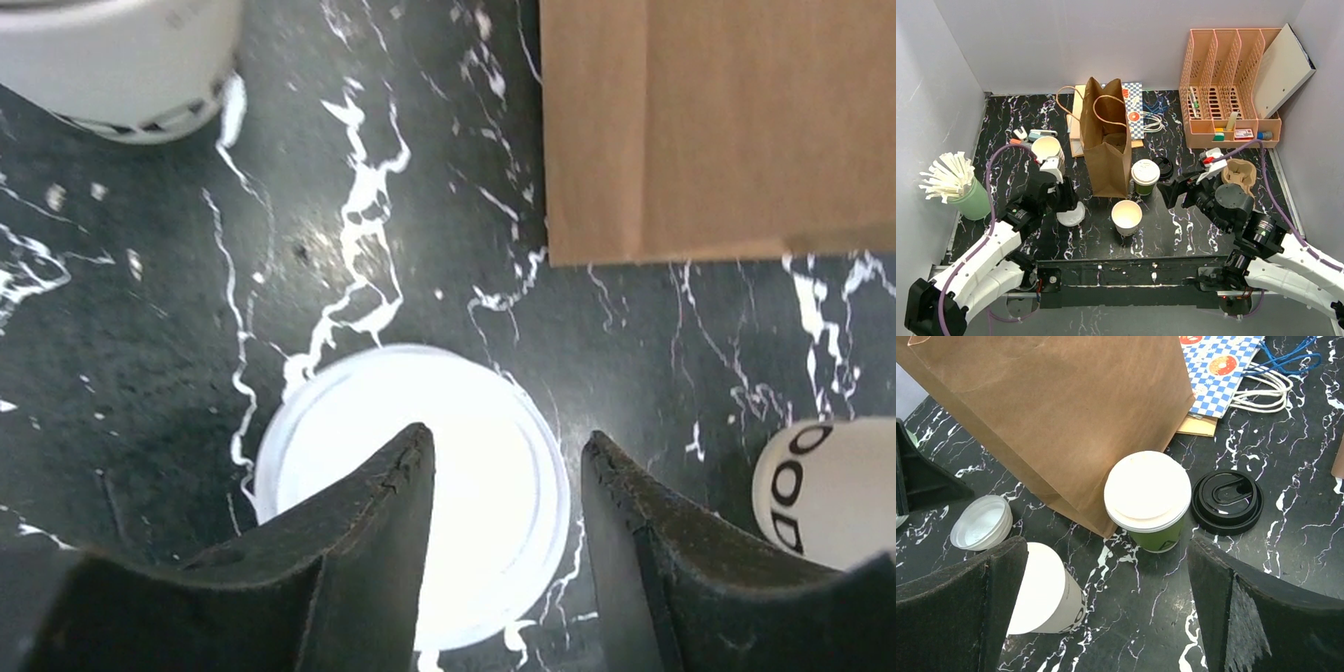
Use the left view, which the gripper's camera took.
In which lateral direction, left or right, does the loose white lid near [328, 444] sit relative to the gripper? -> left
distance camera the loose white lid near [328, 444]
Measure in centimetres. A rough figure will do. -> 20
